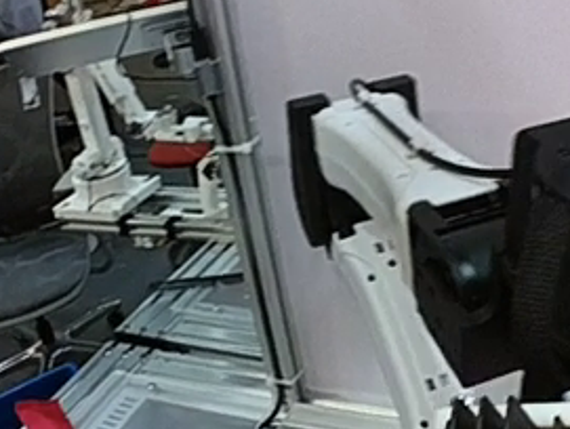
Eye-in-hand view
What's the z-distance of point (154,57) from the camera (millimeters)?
883 millimeters
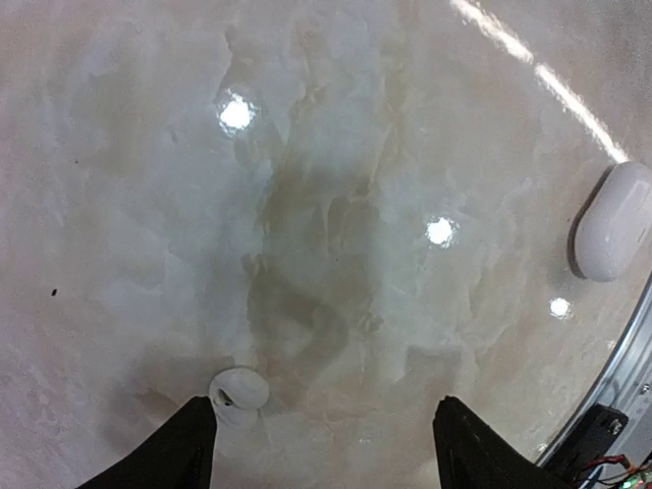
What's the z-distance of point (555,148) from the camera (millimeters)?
127 millimeters
